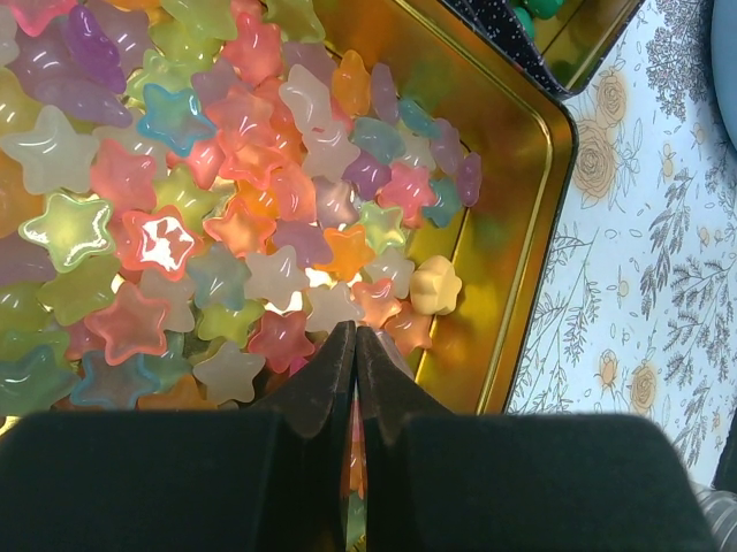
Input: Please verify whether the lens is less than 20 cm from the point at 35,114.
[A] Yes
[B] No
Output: A
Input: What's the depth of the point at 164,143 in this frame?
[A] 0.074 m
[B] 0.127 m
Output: B
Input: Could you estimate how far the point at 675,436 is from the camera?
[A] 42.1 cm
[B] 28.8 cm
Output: B
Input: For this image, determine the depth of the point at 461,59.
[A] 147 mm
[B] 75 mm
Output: A
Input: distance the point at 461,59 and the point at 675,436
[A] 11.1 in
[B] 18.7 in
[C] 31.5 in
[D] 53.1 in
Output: A
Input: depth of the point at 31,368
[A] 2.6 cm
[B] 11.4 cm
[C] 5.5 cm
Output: B
